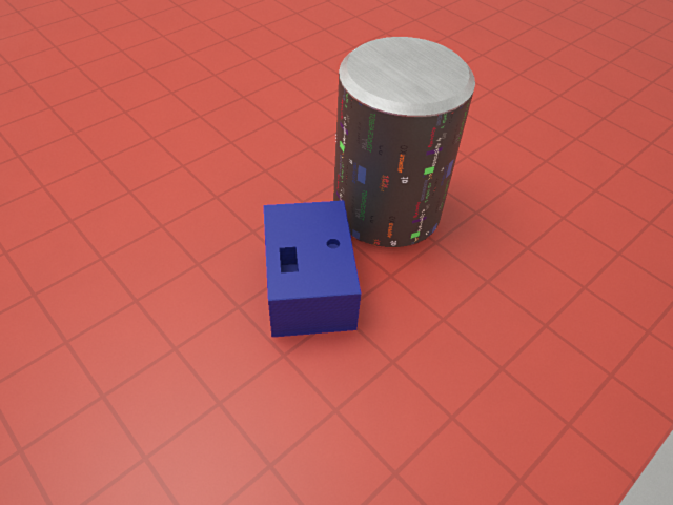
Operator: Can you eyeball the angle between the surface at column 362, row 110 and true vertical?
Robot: around 0 degrees
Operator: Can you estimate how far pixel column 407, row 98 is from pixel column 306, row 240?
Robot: around 3.7 inches
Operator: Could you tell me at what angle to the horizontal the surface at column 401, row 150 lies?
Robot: around 90 degrees
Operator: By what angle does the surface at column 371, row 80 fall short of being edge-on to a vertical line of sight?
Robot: around 90 degrees
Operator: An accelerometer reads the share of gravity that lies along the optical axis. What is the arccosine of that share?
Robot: around 40 degrees
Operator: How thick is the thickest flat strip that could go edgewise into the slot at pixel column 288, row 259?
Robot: around 0.4 inches
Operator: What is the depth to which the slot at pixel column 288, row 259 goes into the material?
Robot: around 0.6 inches
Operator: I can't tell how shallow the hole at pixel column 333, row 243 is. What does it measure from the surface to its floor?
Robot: around 0.2 inches
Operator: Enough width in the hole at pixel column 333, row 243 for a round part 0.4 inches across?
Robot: no
